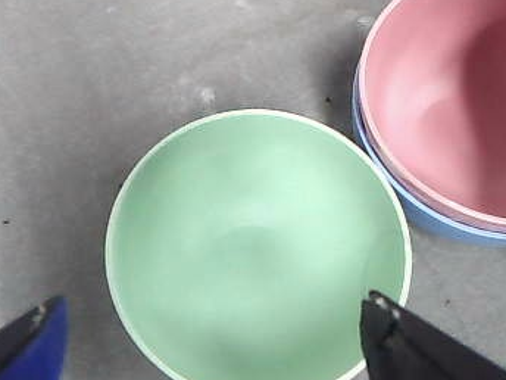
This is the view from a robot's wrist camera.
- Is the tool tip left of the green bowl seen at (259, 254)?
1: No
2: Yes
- 2
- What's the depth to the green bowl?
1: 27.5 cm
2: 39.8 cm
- 2
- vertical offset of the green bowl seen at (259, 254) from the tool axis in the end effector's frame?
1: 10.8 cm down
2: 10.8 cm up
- 1
